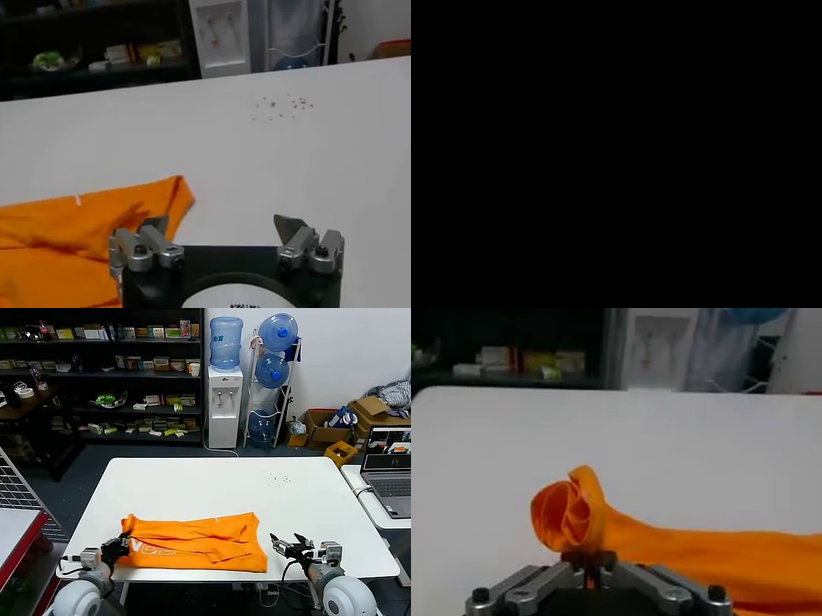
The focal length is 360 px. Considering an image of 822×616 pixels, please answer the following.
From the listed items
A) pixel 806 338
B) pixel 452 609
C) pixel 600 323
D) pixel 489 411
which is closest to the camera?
pixel 452 609

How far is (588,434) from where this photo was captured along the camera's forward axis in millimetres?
498

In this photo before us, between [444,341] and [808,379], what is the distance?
1.97m

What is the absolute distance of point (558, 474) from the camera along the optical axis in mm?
404

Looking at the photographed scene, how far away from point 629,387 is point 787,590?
1.43 metres

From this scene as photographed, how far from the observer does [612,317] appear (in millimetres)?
1631

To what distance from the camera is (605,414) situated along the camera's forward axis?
1.833ft

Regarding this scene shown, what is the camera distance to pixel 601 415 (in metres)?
0.55

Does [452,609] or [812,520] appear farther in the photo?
[812,520]

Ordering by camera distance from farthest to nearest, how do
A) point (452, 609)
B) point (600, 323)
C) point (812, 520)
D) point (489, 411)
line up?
point (600, 323), point (489, 411), point (812, 520), point (452, 609)

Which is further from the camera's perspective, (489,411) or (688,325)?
(688,325)

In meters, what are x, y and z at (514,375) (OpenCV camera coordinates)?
(-0.489, -0.412, 1.673)

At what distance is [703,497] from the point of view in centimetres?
39.6

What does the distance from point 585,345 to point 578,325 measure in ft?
0.34

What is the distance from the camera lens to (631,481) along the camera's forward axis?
408mm

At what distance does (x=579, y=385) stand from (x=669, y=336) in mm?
439

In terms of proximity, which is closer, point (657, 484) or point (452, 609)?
point (452, 609)

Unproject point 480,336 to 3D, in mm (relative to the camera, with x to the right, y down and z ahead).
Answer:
(-686, -634, 1749)

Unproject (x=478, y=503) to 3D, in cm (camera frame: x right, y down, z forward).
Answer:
(-13.8, 4.2, 34.2)

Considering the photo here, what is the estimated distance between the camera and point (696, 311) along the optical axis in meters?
1.52

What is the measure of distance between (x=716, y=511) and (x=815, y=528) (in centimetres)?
9.3

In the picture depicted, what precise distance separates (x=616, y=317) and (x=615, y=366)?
20.5 centimetres

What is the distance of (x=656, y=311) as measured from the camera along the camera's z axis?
1488mm
